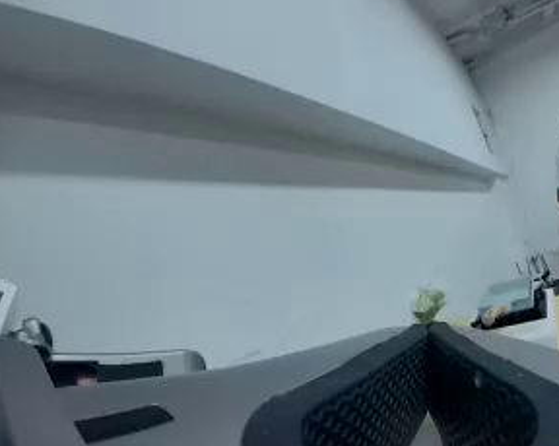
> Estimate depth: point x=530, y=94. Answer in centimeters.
approximately 220.6 cm
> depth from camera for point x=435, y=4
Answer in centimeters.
approximately 188.5 cm
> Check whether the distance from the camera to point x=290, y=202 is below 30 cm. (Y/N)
N
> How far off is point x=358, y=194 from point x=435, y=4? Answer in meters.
approximately 2.272 m
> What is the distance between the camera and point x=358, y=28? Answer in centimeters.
approximately 92.7 cm
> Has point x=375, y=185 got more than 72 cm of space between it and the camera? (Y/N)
Y
